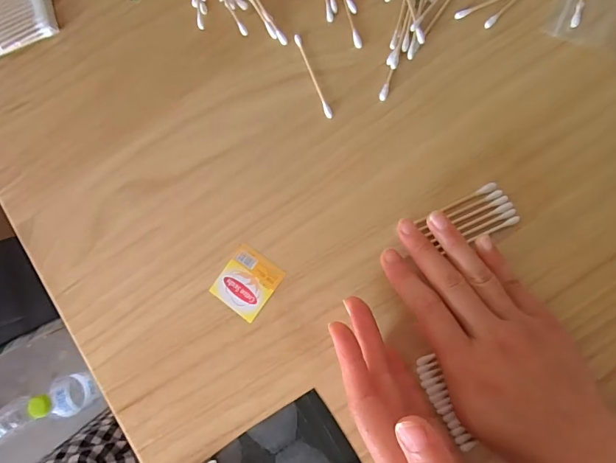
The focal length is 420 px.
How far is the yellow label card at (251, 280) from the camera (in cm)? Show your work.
Edges: (265, 258), (228, 307)
Physical size ≈ 4.4 cm
Apparent size = √((265 - 228)² + (307 - 258)²) = 61 px
Depth = focal length · physical size / apparent size = 420 · 4.4 / 61 = 30.3 cm
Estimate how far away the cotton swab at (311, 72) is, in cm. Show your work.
Edges: (295, 34), (330, 119)
Physical size ≈ 6.7 cm
Apparent size = √((330 - 295)² + (119 - 34)²) = 92 px
Depth = focal length · physical size / apparent size = 420 · 6.7 / 92 = 30.6 cm
